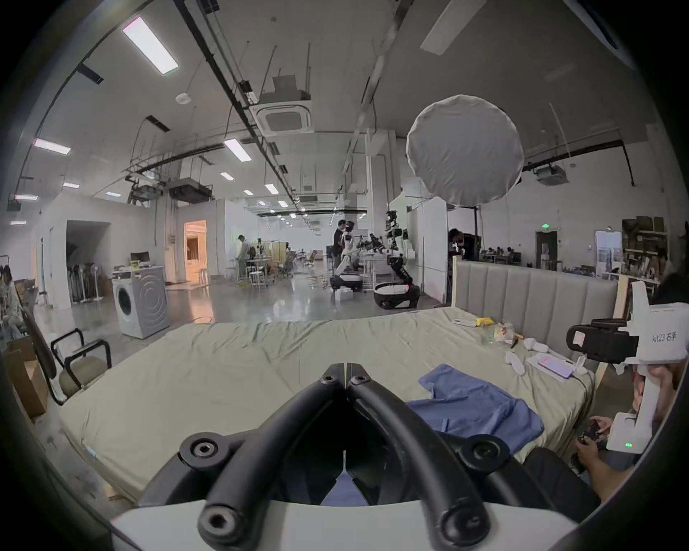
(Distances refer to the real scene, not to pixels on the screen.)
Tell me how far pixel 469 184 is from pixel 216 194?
8.462m

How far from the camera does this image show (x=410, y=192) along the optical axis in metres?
6.927

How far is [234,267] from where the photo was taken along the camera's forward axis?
6713mm

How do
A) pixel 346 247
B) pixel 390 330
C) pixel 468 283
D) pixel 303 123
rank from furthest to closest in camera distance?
pixel 346 247, pixel 303 123, pixel 468 283, pixel 390 330

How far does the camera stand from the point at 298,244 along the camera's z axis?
757.5 centimetres

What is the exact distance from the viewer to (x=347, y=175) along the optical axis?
7606 mm

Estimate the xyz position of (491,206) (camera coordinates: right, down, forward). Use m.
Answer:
(6.844, -3.247, 7.573)

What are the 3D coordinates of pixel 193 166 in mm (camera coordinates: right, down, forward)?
(-5439, -3965, 5311)

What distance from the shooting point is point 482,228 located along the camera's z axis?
311.89 inches

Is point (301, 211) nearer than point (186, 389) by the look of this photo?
No

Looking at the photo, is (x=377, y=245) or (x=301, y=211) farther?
(x=301, y=211)

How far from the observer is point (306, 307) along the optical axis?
11.175 feet

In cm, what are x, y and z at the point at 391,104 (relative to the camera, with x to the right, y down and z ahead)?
(132.0, -484.5, 433.4)

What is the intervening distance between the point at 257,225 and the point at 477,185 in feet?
25.636

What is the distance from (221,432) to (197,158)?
858.0 cm

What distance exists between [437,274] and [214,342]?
10.573ft

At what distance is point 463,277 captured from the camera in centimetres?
126.2

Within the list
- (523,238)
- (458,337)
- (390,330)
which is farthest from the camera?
(523,238)

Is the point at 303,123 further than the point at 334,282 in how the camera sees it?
No

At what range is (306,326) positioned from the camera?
116.4 cm

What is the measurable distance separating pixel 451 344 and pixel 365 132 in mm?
7268

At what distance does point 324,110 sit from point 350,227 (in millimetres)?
3921

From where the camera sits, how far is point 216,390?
1.722ft
